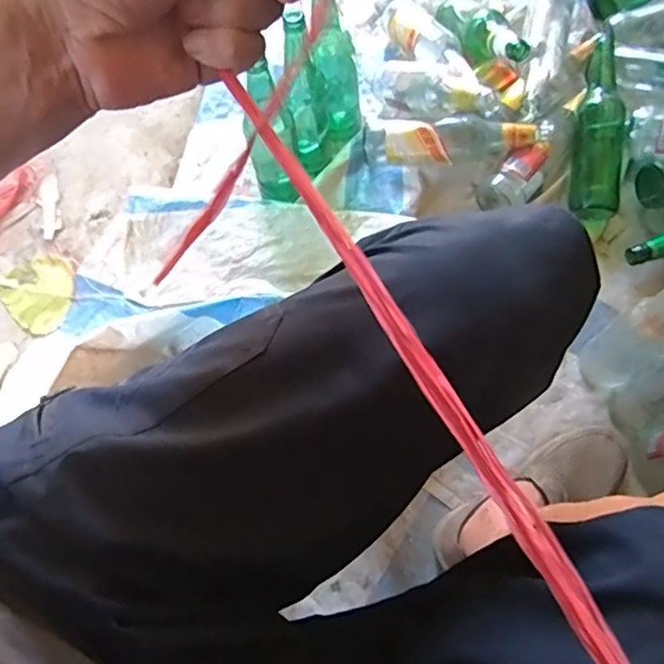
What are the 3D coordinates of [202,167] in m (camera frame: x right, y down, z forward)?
(-0.207, -0.262, 0.956)

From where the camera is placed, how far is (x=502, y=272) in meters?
0.30

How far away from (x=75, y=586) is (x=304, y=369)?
0.15 meters

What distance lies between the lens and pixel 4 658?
0.28 m

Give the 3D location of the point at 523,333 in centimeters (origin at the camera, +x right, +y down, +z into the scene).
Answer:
(9.6, 0.1, 30.0)

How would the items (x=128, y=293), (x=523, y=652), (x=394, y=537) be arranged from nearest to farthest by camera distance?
1. (x=523, y=652)
2. (x=394, y=537)
3. (x=128, y=293)

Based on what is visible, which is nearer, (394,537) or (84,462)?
(84,462)

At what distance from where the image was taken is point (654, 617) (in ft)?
0.83

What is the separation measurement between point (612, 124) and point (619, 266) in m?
0.23

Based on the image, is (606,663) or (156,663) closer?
(606,663)

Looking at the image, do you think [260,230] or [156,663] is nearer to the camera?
[156,663]

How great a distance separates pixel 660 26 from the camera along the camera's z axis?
1.04 meters

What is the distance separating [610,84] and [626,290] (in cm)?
32.1

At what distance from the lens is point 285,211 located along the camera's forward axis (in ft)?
2.92

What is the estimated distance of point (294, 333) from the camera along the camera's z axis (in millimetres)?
306

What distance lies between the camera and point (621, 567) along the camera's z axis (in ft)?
0.91

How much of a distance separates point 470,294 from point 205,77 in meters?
0.17

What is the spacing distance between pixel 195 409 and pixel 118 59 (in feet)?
0.55

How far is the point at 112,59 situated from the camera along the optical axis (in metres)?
0.27

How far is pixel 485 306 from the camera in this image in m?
0.29

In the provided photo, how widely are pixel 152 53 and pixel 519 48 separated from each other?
0.69m

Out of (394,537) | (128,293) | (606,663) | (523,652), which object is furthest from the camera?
(128,293)

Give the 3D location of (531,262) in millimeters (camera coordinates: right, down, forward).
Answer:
(100, -34, 299)
